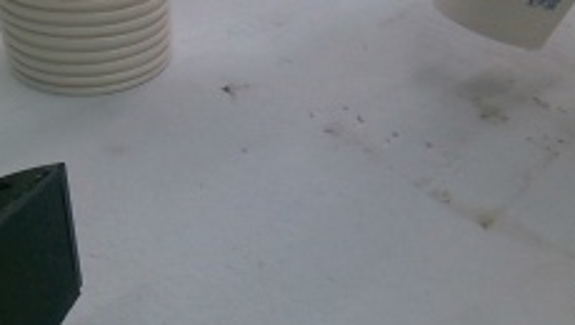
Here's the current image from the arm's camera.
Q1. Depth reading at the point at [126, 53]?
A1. approx. 224 millimeters

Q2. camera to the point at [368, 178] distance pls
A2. approx. 199 millimeters

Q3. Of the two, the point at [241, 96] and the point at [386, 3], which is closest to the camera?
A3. the point at [241, 96]

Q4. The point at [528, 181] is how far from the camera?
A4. approx. 208 millimeters

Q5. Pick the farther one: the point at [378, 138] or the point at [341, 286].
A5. the point at [378, 138]

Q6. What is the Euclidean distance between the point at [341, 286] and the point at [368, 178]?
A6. approx. 53 millimeters

